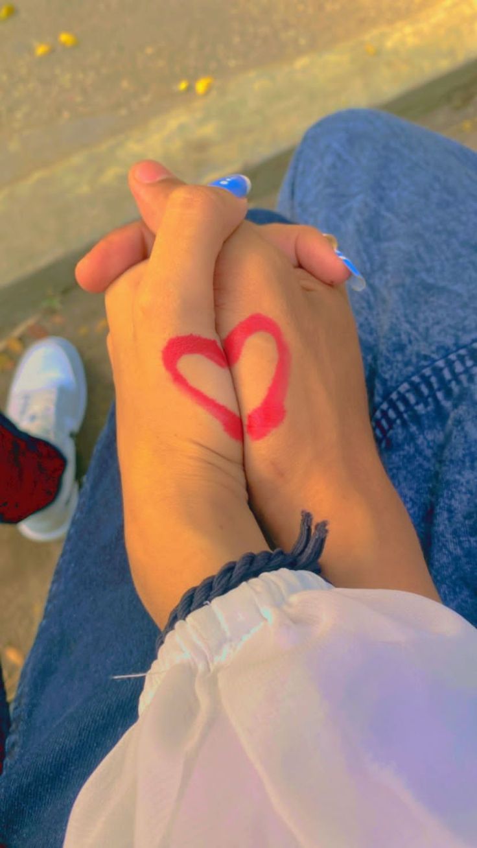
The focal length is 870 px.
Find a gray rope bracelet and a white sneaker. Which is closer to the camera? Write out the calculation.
Gray rope bracelet: pixel (253, 569), depth ≈ 36.8 cm
White sneaker: pixel (51, 421), depth ≈ 83.3 cm
Depths: 36.8 < 83.3
Closer: gray rope bracelet
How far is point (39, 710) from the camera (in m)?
0.505
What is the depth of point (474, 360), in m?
0.486
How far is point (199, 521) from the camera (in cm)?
41.9
